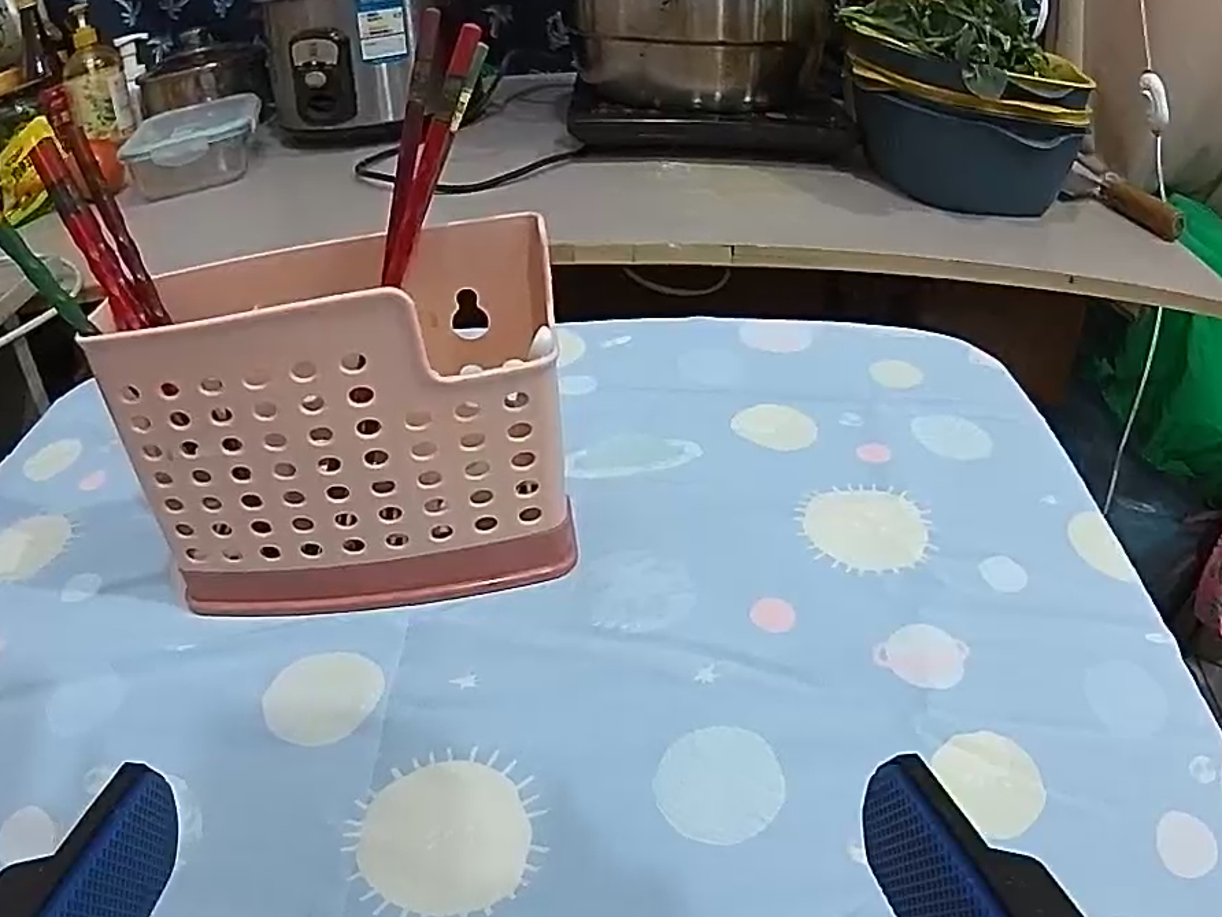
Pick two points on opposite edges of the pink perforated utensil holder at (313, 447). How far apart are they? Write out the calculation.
Actual size: about 15.9 cm
Edge pixels: (306, 246), (365, 608)
Size in the image = sqrt((365 - 306)^2 + (608 - 246)^2) = 367 px
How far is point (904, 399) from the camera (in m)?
0.467
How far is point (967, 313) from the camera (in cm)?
68.0
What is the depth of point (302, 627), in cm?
36.8
